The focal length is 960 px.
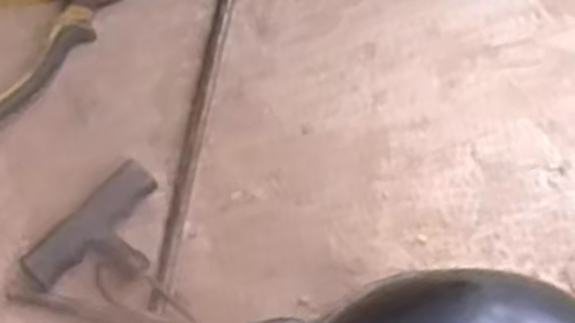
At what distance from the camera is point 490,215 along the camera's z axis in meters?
0.638

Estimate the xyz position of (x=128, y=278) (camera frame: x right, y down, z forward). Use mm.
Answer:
(-97, 71, 583)

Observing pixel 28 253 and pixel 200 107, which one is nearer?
pixel 28 253

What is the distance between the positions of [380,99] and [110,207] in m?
0.203

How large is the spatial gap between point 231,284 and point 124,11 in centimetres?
20.3

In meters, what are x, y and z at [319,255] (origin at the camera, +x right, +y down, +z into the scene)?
(0.020, 0.060, 0.621)

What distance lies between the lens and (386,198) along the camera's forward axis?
64.0cm

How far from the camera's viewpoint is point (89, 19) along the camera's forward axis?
2.115 ft

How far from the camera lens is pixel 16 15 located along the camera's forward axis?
2.148ft

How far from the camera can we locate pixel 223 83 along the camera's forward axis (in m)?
0.655

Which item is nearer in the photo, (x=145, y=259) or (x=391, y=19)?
(x=145, y=259)

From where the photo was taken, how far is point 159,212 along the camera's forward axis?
613mm

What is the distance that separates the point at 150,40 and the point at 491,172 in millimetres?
247

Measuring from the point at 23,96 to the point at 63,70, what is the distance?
1.32 inches

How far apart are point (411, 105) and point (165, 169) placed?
175mm

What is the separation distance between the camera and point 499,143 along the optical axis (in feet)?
2.149

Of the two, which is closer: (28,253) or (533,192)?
(28,253)

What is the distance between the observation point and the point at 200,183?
2.055ft

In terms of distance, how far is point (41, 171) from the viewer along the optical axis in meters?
0.615

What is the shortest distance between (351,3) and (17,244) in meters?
0.289

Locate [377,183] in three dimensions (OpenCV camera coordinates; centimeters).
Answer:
(5.9, 1.4, 64.4)
